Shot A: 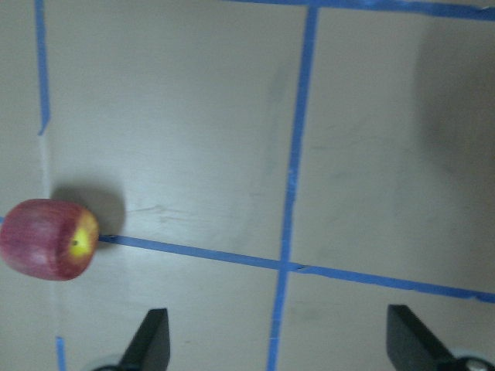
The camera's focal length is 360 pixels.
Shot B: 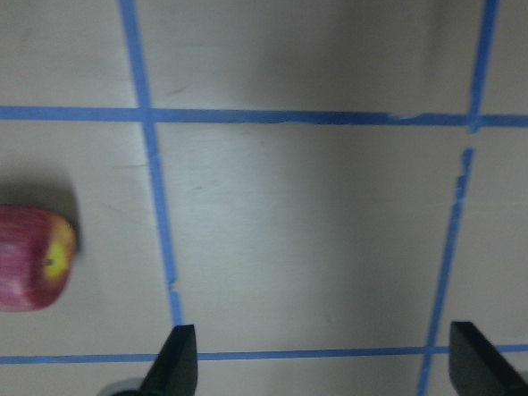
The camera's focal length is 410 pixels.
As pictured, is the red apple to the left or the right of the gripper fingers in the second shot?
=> left
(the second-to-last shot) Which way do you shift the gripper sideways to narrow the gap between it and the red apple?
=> left
